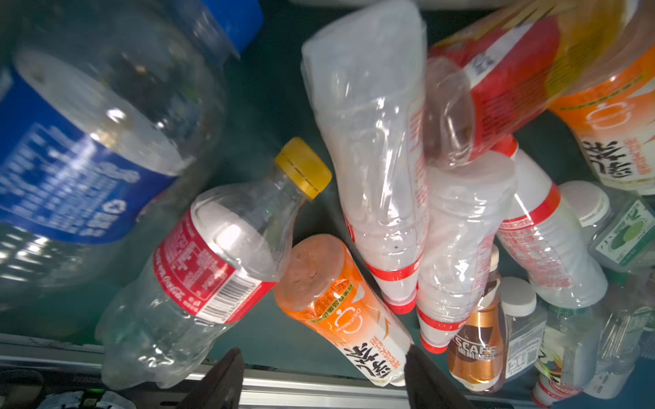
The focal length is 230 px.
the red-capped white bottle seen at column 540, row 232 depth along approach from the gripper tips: 8.9 centimeters
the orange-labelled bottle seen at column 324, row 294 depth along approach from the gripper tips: 4.1 centimeters
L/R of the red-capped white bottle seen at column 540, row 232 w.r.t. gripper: Right
